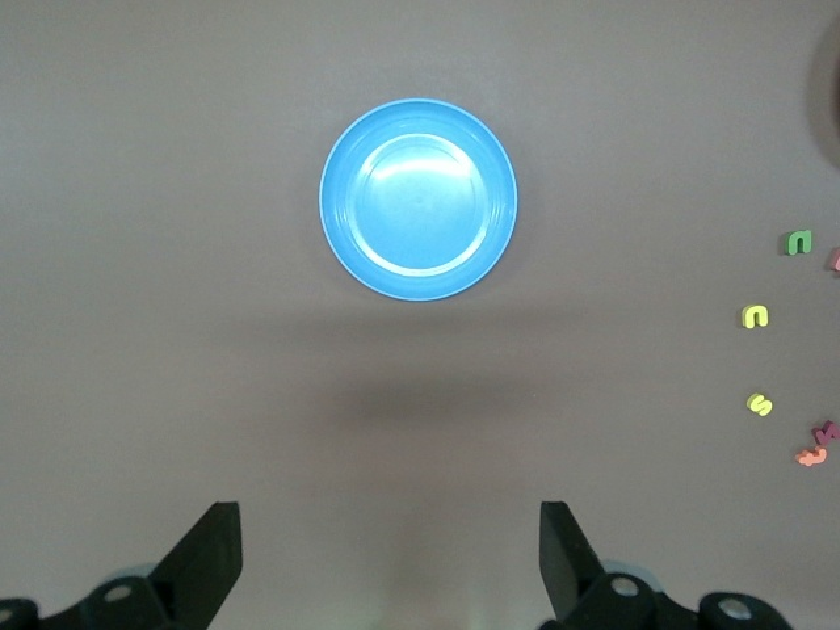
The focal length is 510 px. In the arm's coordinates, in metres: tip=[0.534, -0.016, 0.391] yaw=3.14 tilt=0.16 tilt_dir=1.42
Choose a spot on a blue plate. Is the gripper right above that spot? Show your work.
Blue plate: pixel (418, 183)
Going straight down, the gripper lands at: (422, 290)
Gap right in the picture ≈ -0.003 m
Gap up in the picture ≈ 0.108 m
Picture right, in the arm's axes = (cos(yaw), sin(yaw)) = (cos(3.14), sin(3.14)) = (-1.000, 0.002)
Picture up, in the arm's axes = (-sin(yaw), cos(yaw)) = (-0.002, -1.000)
Move = gap right × picture right + gap up × picture up = -0.003 × (-1.000, 0.002) + 0.108 × (-0.002, -1.000) = (0.003, -0.108) m
New position = tip + move = (0.534, -0.016) + (0.003, -0.108) = (0.537, -0.124) m
Length of the move = √(0.003² + (-0.108)²) = 0.108 m
Lined up (within 0.02 m)? 0.108 ≥ 0.02, so no
